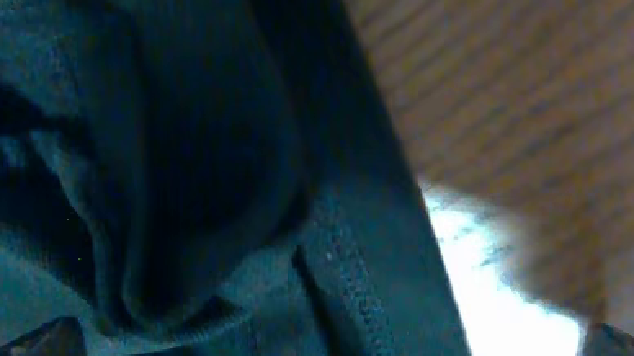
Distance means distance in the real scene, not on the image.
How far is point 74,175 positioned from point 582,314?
0.11 metres

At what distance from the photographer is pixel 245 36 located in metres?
0.10

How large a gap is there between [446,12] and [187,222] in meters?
0.07

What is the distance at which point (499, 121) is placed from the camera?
8.9 centimetres

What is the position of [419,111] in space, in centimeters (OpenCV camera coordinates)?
(1.8, -1.2, 9.4)

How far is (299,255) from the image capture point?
0.357ft

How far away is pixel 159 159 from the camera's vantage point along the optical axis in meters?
0.11

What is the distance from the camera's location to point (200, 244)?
111 mm

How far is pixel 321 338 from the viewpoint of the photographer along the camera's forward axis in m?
0.11

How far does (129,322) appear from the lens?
11.6 centimetres

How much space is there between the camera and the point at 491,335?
0.331ft

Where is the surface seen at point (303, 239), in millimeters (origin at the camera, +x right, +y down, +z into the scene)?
(-3, 12, 107)

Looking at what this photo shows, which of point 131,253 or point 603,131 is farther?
point 131,253

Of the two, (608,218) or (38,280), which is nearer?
(608,218)

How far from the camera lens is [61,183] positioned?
0.400 ft

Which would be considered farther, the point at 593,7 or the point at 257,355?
the point at 257,355

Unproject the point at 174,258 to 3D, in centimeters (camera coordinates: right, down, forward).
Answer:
(-3.0, 1.7, 11.3)

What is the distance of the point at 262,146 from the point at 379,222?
2.7 cm

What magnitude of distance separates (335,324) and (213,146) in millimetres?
44

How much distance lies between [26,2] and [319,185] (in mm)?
71
